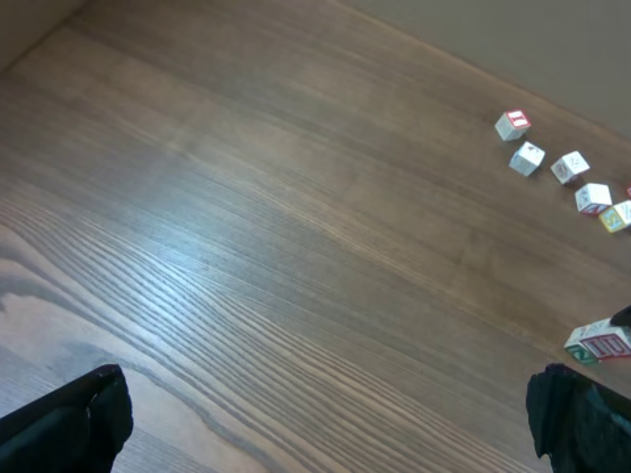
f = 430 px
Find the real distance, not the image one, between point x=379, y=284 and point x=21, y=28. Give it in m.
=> They're about 0.571 m apart.
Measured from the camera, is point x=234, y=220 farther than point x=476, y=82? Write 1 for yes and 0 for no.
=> 0
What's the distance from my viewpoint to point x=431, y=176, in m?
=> Estimated at 0.571 m.
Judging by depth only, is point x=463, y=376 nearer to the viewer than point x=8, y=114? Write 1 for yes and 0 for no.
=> 1
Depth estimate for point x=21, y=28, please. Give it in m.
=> About 0.575 m from the camera.
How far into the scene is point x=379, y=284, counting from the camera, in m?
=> Maybe 0.500 m.
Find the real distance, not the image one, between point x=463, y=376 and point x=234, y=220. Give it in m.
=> Estimated: 0.318 m.
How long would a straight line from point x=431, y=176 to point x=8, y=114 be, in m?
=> They're about 0.547 m apart.
